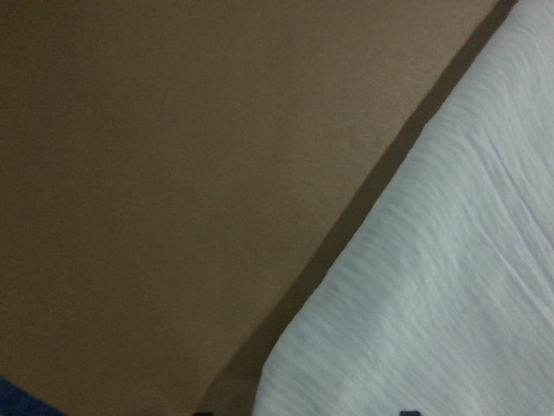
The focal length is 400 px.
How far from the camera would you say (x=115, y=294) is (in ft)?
0.489

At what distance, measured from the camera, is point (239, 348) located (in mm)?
165

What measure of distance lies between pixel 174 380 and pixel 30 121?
108mm

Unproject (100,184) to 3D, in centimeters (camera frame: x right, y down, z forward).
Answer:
(-6.4, -1.0, 14.7)

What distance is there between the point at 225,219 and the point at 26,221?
0.070 metres

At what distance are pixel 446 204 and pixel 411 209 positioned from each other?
2.0 centimetres

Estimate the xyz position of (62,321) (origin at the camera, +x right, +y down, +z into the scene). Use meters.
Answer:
(-0.077, 0.040, 0.143)

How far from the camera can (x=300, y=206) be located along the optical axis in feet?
0.570

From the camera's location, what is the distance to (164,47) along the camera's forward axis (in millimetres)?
154

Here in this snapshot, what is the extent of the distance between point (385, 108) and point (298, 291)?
93 mm

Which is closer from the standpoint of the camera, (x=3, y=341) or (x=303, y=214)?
(x=3, y=341)

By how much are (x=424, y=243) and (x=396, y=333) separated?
4.3 centimetres

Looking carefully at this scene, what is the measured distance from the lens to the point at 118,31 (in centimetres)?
14.8

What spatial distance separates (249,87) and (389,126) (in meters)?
0.069

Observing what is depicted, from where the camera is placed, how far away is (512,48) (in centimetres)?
21.2

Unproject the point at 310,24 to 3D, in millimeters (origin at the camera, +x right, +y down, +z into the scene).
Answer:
(14, -80, 174)

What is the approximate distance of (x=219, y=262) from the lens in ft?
0.531

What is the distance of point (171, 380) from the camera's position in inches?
6.15

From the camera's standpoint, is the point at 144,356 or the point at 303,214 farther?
the point at 303,214

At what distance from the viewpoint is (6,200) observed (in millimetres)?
137

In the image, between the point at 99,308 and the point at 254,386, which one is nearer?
the point at 99,308
